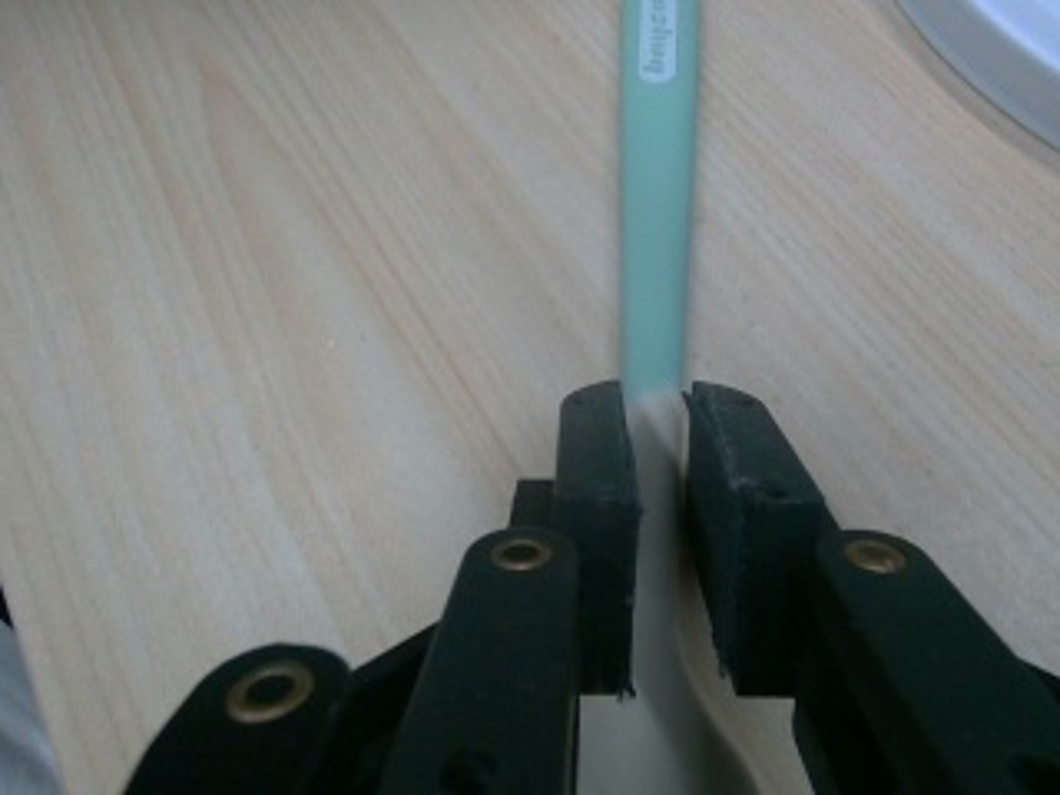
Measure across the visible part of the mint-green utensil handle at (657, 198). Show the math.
Real size ≈ 1.3 cm
Edge pixels: (621, 198), (690, 198)
Size in pixels = 690 − 621 = 69 px
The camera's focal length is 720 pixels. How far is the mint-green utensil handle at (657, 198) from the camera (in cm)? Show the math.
Depth = focal length × real size ÷ size in pixels = 720 × 1.3 ÷ 69 = 13.6 cm
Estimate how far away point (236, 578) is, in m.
0.112
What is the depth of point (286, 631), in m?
0.109
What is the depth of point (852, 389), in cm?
11.8
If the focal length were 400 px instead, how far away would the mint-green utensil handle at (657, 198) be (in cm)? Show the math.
Depth = focal length × real size ÷ size in pixels = 400 × 1.3 ÷ 69 = 7.5 cm
